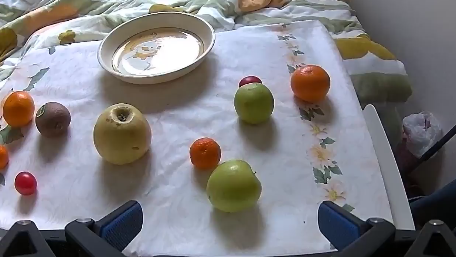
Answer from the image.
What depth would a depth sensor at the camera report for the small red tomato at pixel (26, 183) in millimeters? 269 mm.
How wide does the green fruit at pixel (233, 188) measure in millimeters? 52 mm.
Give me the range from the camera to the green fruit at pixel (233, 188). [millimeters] 257 mm.
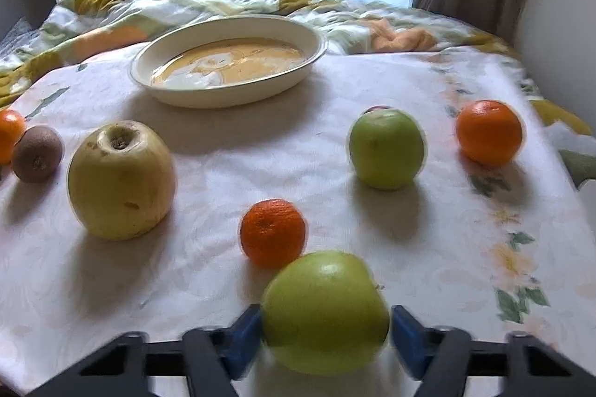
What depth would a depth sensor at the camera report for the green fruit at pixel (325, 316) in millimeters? 112 mm.
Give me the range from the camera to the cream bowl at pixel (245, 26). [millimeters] 357 mm.
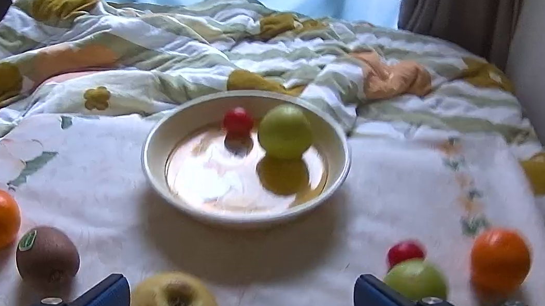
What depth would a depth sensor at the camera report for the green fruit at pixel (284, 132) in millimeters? 356 mm.
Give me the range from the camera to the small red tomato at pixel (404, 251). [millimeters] 279 mm.
